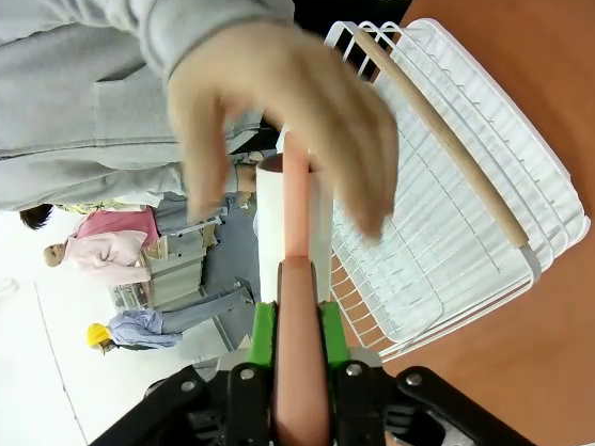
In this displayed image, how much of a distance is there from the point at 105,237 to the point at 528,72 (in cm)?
262.3

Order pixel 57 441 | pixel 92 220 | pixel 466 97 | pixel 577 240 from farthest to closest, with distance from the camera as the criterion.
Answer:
pixel 57 441 > pixel 92 220 > pixel 466 97 > pixel 577 240

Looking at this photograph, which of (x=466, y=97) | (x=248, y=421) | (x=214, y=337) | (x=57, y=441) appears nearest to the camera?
(x=248, y=421)

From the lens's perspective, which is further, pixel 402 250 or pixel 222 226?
pixel 222 226

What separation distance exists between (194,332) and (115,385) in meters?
1.175

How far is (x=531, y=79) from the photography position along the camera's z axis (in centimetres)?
32.8

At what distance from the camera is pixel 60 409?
315.8 cm

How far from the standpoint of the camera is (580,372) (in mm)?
352

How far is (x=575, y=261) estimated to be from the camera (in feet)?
1.113

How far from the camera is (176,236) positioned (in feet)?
13.621

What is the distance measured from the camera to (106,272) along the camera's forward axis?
2474mm

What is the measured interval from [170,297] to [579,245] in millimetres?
5049

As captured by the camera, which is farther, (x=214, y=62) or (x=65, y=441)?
(x=65, y=441)

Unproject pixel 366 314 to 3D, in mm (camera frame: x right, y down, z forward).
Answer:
(130, 172, 709)

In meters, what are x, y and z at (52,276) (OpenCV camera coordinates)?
(-2.893, 0.629, 3.909)

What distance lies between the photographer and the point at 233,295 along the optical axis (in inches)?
154.76

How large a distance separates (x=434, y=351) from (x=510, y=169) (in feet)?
1.159

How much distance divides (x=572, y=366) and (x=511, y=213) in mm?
276

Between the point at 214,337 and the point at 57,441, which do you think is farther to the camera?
the point at 214,337

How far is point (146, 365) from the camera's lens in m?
3.833

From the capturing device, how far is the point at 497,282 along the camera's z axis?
1.448ft

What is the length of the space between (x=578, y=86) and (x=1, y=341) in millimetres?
4842

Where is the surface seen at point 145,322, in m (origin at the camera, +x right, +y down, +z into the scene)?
(-1.439, 0.939, 3.392)
